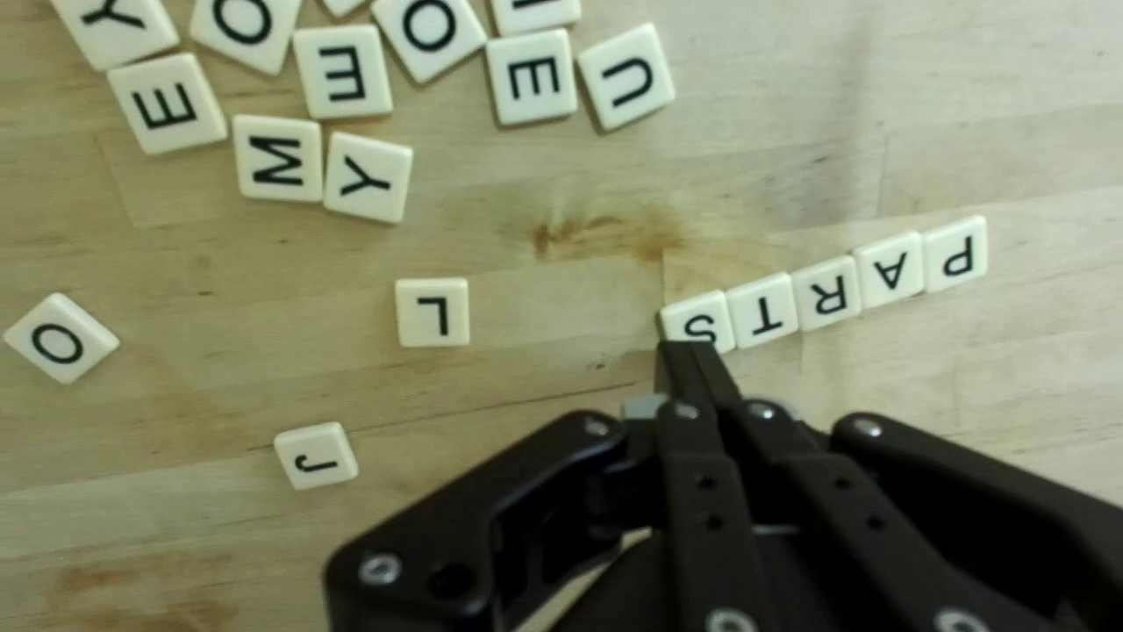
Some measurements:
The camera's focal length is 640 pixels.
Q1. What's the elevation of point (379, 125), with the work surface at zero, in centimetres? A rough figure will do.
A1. It's 0 centimeters up.

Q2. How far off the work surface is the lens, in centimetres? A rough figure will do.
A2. The camera is at 16 centimeters.

